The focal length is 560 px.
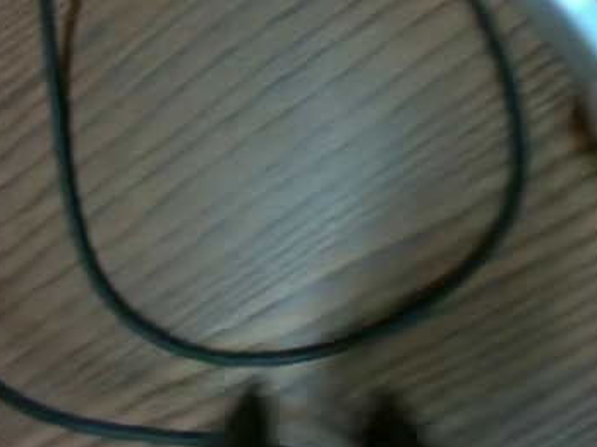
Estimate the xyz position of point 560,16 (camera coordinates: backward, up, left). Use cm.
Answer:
(-16.8, 6.5, -8.2)

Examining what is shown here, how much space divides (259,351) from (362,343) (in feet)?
0.12

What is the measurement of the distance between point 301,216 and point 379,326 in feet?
0.15

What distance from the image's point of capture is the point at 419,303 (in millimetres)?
192

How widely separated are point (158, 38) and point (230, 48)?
28 millimetres

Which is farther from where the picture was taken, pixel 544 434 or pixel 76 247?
pixel 76 247

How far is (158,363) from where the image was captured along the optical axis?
0.676 feet

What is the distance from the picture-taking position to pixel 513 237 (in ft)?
0.62

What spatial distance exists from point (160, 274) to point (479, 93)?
131 mm

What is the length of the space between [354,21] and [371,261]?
86mm

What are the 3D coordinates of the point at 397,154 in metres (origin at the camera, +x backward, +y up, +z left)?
(-0.194, 0.024, -0.035)

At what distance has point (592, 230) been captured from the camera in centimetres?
18.5

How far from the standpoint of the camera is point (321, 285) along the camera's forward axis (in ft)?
0.65

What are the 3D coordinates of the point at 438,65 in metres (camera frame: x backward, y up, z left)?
(-0.192, 0.055, -0.049)

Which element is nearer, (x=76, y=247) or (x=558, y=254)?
(x=558, y=254)

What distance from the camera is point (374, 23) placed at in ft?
0.64

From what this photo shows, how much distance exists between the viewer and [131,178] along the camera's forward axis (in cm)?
20.7

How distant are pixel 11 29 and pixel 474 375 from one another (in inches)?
8.38

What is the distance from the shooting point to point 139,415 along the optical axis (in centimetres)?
20.7

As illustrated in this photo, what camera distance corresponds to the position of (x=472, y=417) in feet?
0.62

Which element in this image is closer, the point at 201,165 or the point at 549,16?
the point at 549,16
